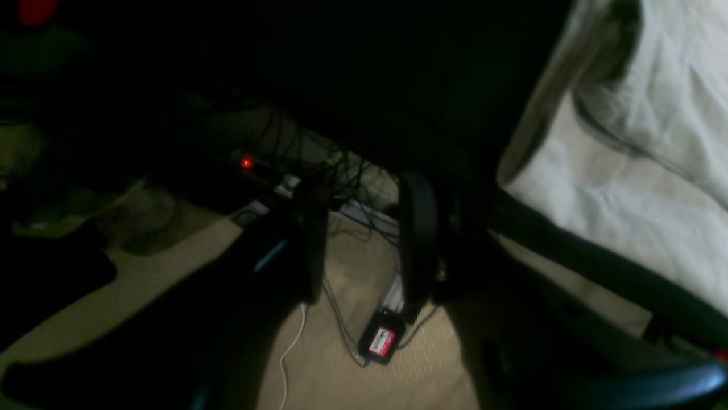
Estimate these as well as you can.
(1) So how far away from us is the power strip at (381, 341) in this picture?
a: 1.730 metres
b: 0.878 metres
Solution: b
(2) The spot at pixel (406, 389) is how far from the camera?
a: 1.002 metres
b: 1.414 metres
c: 1.996 metres
Solution: a
(3) How far off is the shirt at (637, 181) from whoever took this picture?
a: 0.154 metres
b: 0.099 metres
Solution: a
(4) Straight-line distance, the power strip at (381, 341) to the shirt at (637, 181)?
a: 0.830 metres
b: 1.441 metres
c: 4.346 metres
d: 2.503 metres
Solution: a
(5) What's the depth to the spot at pixel (712, 220)?
a: 0.163 metres
b: 0.093 metres
Solution: a
(6) How far off is the spot at pixel (665, 86) from whoever took this picture?
a: 0.069 metres
b: 0.033 metres
c: 0.147 metres
d: 0.312 metres
Solution: c
(7) Find the distance between the spot at pixel (712, 220) and the spot at pixel (611, 343).
a: 0.184 metres
b: 0.308 metres
Solution: a
